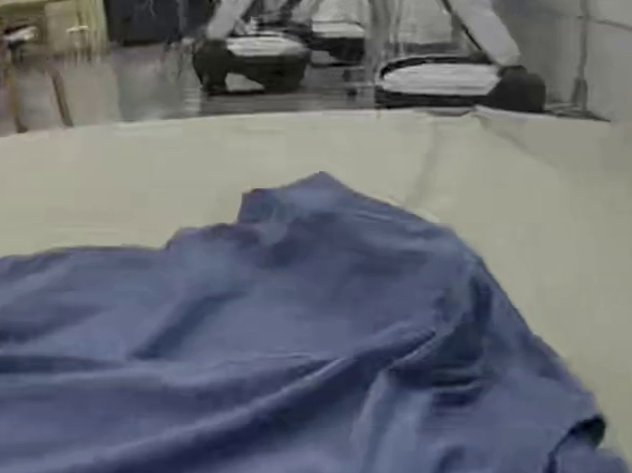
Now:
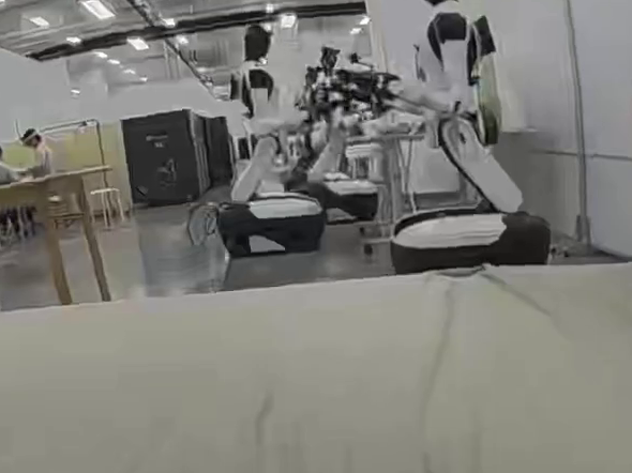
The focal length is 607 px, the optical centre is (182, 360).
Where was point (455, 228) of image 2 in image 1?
[446, 75]
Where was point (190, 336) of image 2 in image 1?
[139, 163]
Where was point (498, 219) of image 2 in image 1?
[492, 71]
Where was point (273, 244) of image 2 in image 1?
[251, 83]
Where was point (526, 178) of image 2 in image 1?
[525, 33]
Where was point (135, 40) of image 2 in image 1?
out of view
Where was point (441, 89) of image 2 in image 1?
out of view
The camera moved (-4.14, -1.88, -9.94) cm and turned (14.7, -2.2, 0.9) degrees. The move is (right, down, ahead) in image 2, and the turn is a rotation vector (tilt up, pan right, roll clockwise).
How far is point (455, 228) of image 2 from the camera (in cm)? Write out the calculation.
Match in image 1: (446, 75)
Lens distortion: too large to triangulate
Depth: about 234.6 cm
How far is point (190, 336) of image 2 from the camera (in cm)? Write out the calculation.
Match in image 1: (139, 163)
Lens distortion: too large to triangulate
Depth: about 94.4 cm
